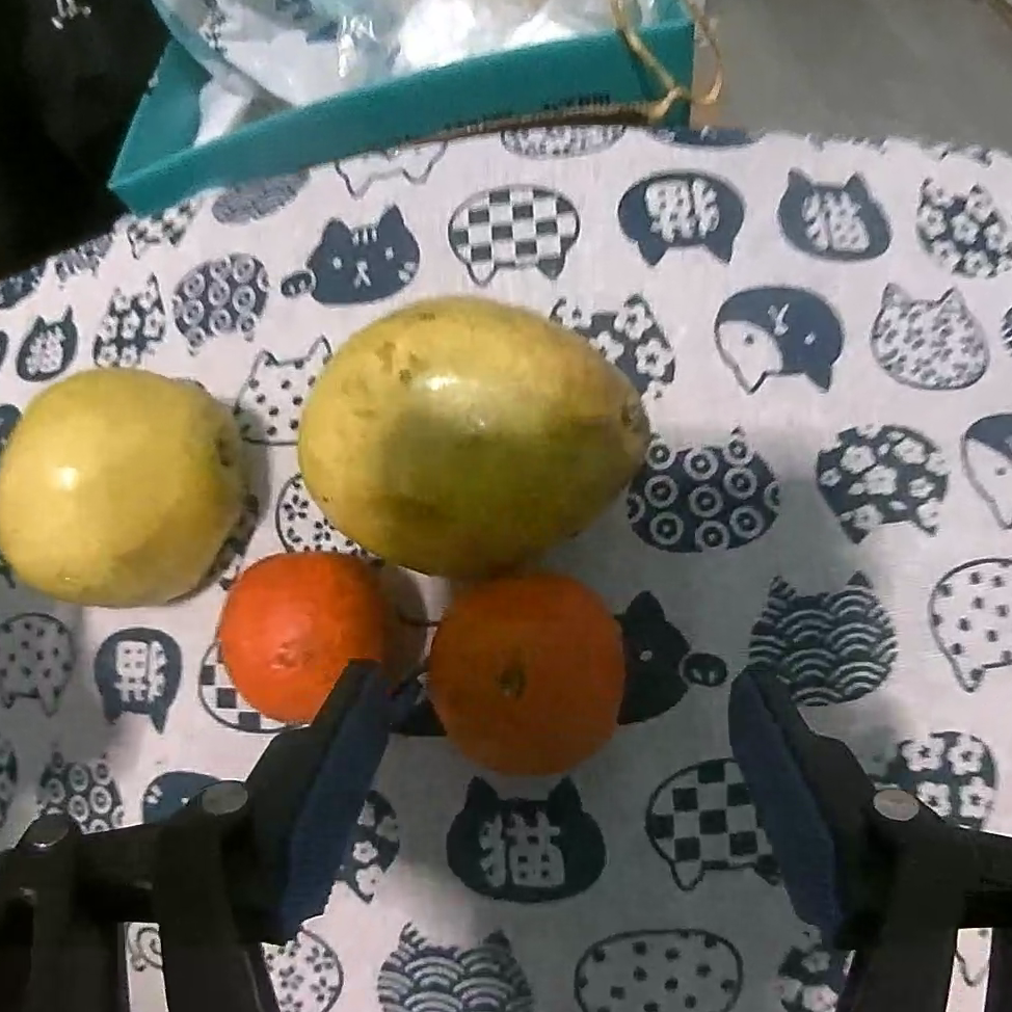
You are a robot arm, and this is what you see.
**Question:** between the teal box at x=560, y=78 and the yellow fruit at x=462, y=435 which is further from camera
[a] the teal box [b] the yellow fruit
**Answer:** [a]

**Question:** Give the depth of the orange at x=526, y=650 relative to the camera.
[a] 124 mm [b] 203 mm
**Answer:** [a]

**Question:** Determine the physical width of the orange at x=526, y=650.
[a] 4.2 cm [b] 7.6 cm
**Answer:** [a]

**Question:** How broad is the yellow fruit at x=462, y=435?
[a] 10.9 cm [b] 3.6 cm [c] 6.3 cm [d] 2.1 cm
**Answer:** [c]

